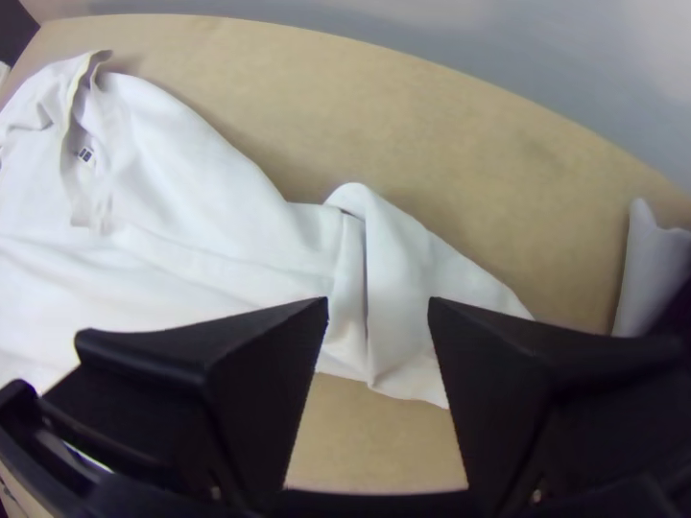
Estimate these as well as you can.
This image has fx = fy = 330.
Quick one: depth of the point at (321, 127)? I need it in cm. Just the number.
19.6
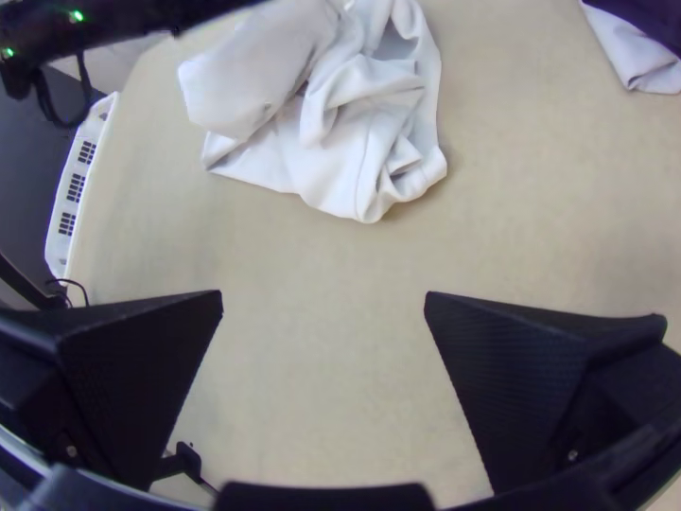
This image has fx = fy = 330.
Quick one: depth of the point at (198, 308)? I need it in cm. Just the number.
8.7
